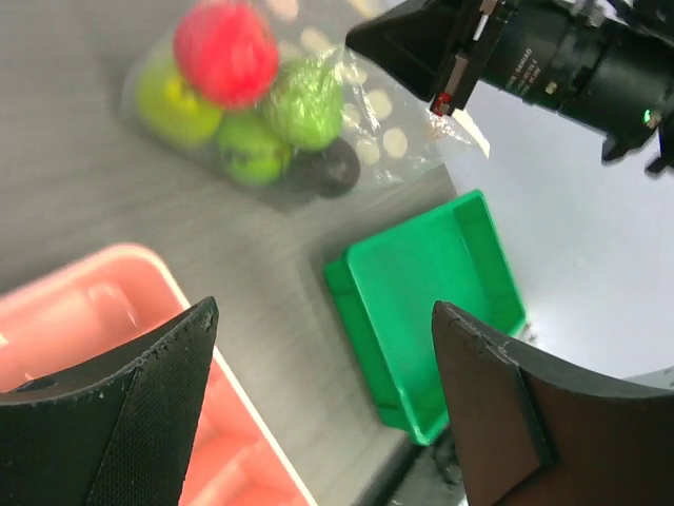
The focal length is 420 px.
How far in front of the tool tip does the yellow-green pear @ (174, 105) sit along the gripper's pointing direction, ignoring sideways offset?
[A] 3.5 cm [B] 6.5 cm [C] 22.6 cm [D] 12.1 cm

C

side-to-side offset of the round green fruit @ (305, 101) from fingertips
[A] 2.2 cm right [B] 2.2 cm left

B

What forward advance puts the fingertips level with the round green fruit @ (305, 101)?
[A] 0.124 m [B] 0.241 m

B

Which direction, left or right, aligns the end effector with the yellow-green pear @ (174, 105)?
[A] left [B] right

A

